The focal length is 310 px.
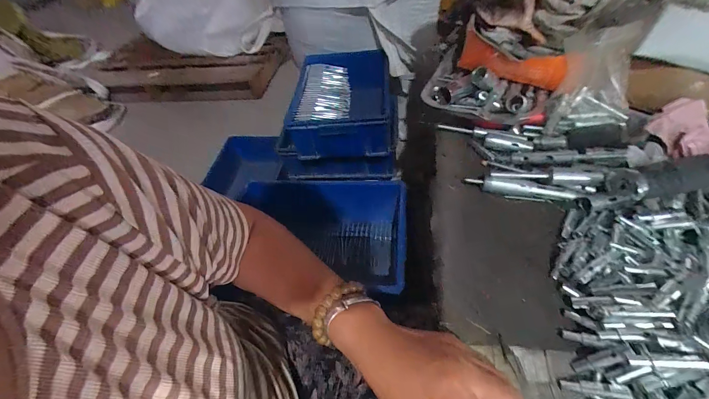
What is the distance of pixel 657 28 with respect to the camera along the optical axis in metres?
0.390

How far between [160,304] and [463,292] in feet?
0.984

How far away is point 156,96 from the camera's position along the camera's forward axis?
1985mm

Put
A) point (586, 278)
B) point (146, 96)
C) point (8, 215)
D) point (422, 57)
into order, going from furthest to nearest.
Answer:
1. point (146, 96)
2. point (422, 57)
3. point (586, 278)
4. point (8, 215)

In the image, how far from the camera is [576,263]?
0.328 meters

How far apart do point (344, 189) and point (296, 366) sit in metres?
0.415

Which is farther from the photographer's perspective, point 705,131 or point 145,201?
point 705,131

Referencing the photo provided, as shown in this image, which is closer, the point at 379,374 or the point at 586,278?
the point at 379,374

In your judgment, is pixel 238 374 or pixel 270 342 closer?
pixel 238 374

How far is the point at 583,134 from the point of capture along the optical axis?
0.454 m

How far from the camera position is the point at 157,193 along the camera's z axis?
0.816ft

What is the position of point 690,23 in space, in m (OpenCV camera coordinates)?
(0.408, -0.213, 0.373)

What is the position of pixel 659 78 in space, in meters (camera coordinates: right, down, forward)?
(0.421, -0.168, 0.425)

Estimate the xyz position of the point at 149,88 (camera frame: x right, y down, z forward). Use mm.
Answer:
(-1354, -732, 2028)

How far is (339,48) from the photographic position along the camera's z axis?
1050 millimetres

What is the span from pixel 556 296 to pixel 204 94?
2019mm

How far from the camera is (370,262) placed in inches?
29.33

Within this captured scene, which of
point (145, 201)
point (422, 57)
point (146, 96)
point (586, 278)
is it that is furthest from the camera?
point (146, 96)

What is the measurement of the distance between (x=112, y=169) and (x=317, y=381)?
1.238 feet

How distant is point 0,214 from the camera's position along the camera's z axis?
0.540ft

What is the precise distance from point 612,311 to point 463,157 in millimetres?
261

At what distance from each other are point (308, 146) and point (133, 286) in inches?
29.11

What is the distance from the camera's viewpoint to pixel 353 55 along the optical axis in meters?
1.048
